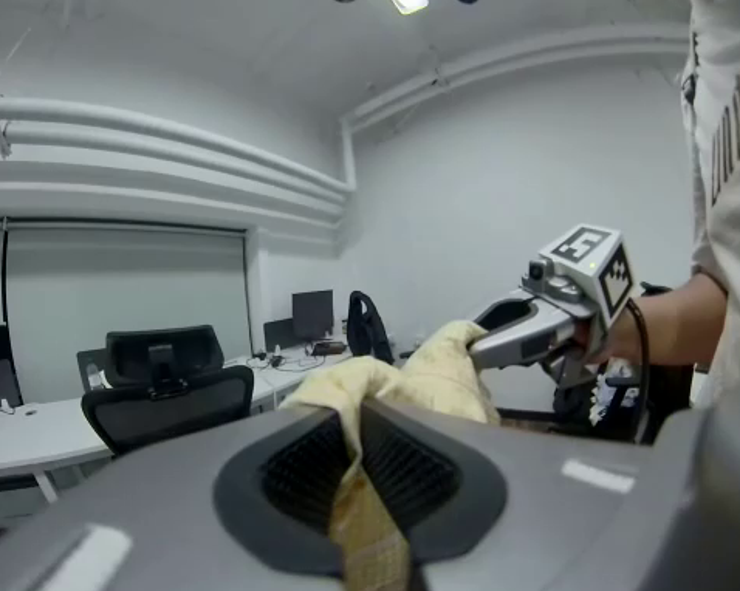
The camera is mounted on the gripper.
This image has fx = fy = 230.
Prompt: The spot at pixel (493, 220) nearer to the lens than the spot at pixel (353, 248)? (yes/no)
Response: Yes.

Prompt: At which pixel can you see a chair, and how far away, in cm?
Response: (169, 398), 46 centimetres

